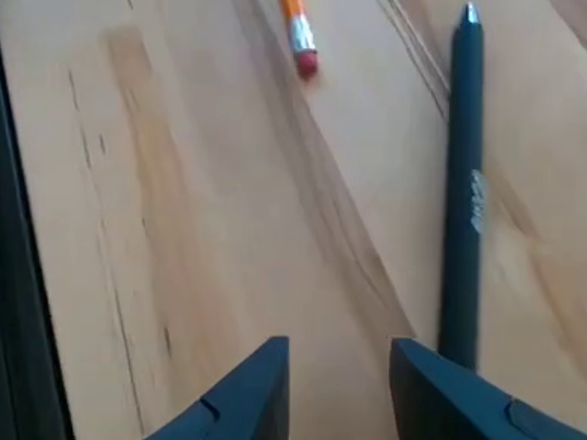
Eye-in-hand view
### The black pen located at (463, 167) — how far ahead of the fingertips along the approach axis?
Estimated 45 millimeters.

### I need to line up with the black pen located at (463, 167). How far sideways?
For the black pen located at (463, 167): 36 millimeters to the right.

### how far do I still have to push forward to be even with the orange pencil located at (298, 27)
Still 84 millimeters.

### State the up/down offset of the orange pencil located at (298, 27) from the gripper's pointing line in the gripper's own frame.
Shift 75 millimeters up to line up.

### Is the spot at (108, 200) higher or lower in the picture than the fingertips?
In the picture, the spot at (108, 200) appears higher than the fingertips.

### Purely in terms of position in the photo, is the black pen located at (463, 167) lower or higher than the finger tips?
The black pen located at (463, 167) is higher in the photo.

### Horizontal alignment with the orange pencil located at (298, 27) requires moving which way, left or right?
It's left for the orange pencil located at (298, 27).

